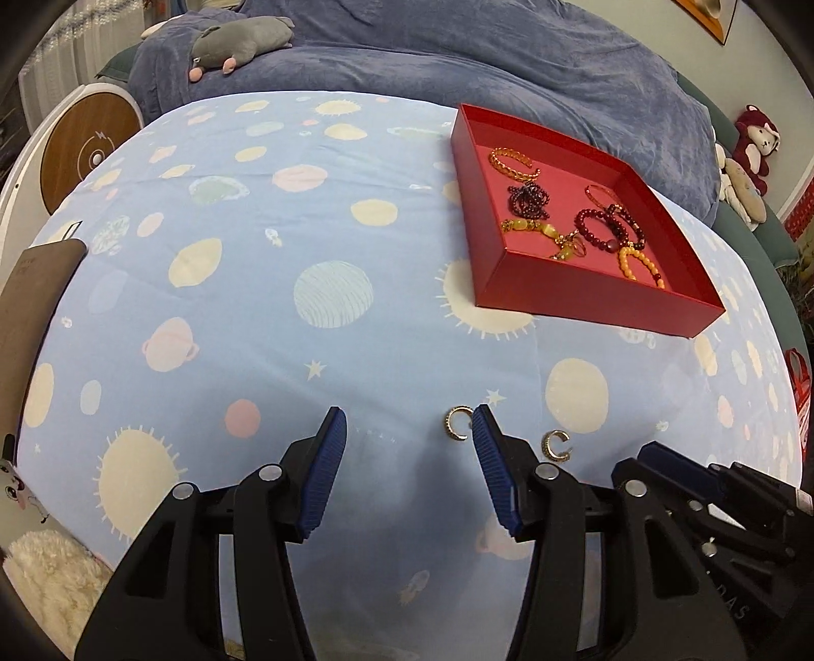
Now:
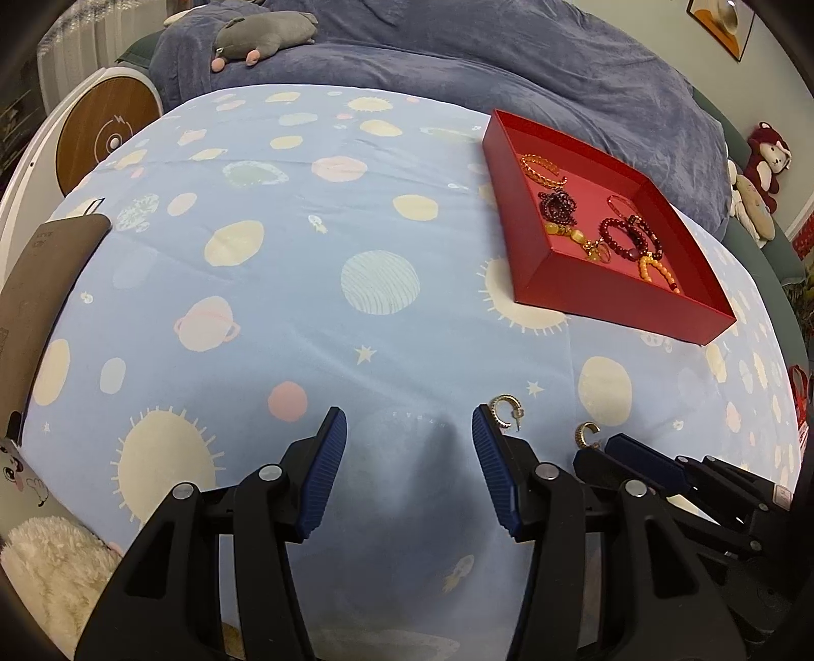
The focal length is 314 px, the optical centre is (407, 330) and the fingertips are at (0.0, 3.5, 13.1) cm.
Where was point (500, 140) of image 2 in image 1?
[464, 136]
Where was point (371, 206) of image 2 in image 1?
[329, 214]
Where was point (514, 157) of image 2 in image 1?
[475, 154]
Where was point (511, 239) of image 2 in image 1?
[472, 239]
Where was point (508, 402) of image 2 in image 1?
[465, 413]
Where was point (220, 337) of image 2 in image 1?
[181, 357]
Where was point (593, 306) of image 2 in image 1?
[564, 305]
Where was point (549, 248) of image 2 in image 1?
[504, 248]
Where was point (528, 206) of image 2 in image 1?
[486, 203]
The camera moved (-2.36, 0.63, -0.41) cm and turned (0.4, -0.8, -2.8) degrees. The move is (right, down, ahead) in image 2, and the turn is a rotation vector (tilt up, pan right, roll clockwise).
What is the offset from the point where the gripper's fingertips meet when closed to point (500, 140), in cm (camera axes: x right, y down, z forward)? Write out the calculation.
Same point in image 1: (464, 136)
Lens distortion: too large to triangulate
Estimated depth ~ 24.0 cm
Right of the camera ~ 8.5 cm
Down from the camera ~ -17.4 cm
From the fingertips = (right, down, depth) - fingertips = (8.5, -17.4, 24.0) - (0.0, 3.5, 13.1) = (8.5, -20.9, 10.9) cm
Between the fingers? no
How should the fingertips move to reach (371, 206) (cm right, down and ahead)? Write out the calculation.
Same point in image 1: (329, 214)
Lens distortion: too large to triangulate
Estimated depth ~ 21.7 cm
Right of the camera ~ -2.7 cm
Down from the camera ~ -9.2 cm
From the fingertips = (right, down, depth) - fingertips = (-2.7, -9.2, 21.7) - (0.0, 3.5, 13.1) = (-2.7, -12.7, 8.6) cm
Between the fingers? no
